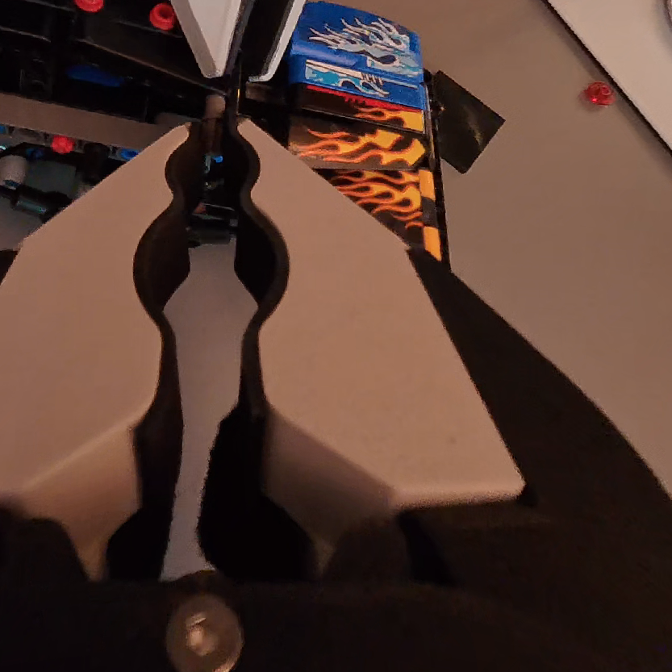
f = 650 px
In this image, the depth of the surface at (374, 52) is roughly 16.7 centimetres.
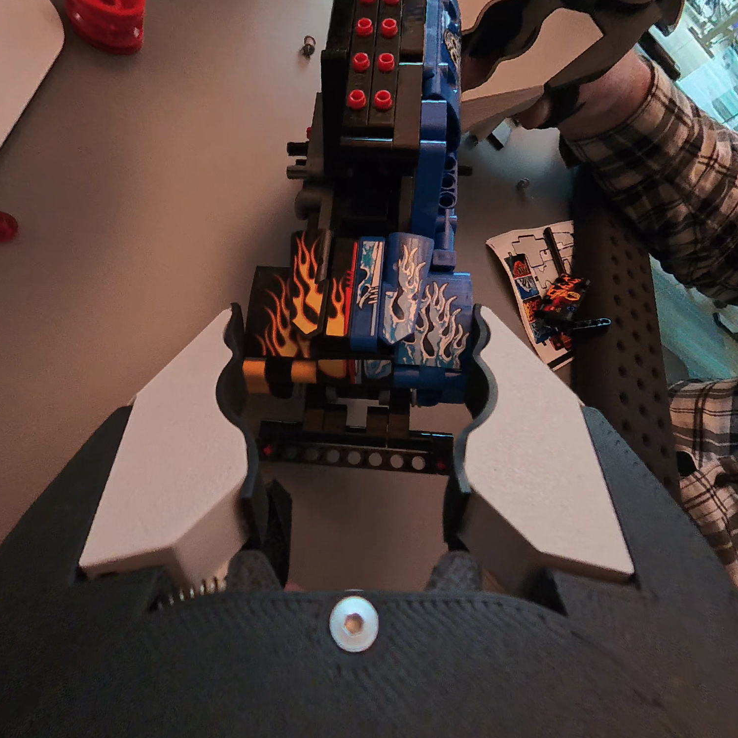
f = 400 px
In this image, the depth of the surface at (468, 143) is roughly 31.1 centimetres.
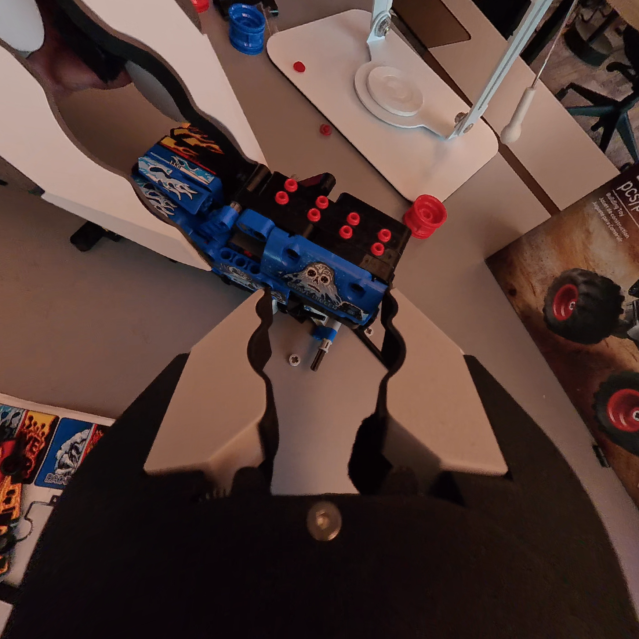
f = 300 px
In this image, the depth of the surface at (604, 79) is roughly 209.6 centimetres.
